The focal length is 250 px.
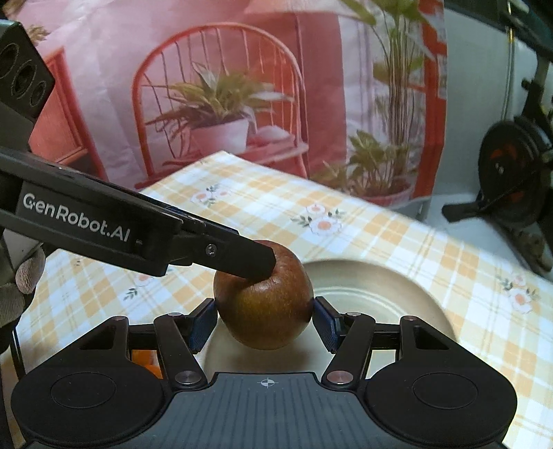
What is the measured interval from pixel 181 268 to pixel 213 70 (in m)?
0.45

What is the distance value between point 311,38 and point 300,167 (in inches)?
13.88

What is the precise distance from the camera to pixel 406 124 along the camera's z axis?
0.63 m

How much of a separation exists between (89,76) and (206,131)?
0.34m

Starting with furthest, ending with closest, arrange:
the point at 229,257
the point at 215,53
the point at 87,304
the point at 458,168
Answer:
1. the point at 458,168
2. the point at 215,53
3. the point at 87,304
4. the point at 229,257

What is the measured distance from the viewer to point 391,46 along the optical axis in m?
0.47

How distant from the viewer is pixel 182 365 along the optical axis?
62mm

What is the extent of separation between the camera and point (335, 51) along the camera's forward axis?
48.4 centimetres

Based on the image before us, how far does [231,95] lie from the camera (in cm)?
52.4

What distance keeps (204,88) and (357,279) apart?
521mm

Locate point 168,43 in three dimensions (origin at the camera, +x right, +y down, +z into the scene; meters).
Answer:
(-0.209, -0.435, 0.411)

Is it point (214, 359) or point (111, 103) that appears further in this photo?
point (111, 103)

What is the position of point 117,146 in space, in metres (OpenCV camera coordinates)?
(-0.365, -0.238, 0.537)

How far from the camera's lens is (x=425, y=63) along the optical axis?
0.50 metres

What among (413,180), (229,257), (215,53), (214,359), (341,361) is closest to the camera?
(341,361)

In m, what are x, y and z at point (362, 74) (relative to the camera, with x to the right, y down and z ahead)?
(0.252, -0.433, 0.528)

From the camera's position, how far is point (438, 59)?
1.610ft

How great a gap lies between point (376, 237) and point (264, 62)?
467 millimetres

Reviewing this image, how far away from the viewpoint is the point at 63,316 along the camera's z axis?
25.3 cm

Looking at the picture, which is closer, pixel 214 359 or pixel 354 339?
pixel 354 339

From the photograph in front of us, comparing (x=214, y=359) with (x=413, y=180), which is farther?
(x=413, y=180)

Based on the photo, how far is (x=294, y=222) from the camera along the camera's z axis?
1.086 feet

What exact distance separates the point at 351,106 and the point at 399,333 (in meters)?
0.66
